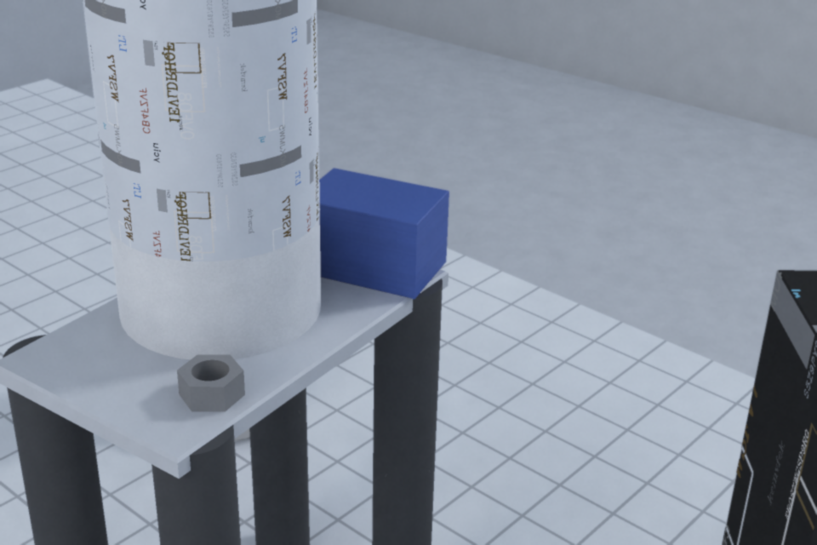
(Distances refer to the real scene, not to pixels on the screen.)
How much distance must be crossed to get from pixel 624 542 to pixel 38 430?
317mm

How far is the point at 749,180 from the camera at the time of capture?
287.1 cm

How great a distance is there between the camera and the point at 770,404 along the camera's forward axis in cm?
50.0

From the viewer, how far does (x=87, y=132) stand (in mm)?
1062

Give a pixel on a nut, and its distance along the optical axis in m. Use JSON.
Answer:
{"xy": [211, 382], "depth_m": 0.380}

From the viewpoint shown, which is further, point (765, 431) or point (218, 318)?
point (765, 431)

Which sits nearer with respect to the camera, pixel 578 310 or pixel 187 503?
pixel 187 503

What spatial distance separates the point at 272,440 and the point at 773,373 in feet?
0.743

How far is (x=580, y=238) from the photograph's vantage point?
257.9 cm

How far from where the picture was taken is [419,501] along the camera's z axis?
50.6 cm

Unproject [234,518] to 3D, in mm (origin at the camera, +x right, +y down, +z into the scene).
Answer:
(-58, 82, 389)

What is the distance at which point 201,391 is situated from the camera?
37.9cm

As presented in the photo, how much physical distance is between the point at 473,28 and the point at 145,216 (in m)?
3.406

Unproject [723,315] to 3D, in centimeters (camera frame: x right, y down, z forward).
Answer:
(62.5, 8.5, 229.9)

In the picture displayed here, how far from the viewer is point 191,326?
1.323 feet

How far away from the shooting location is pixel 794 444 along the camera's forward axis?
470 mm

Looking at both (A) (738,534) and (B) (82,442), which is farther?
(A) (738,534)

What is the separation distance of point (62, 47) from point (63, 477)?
10.024 ft
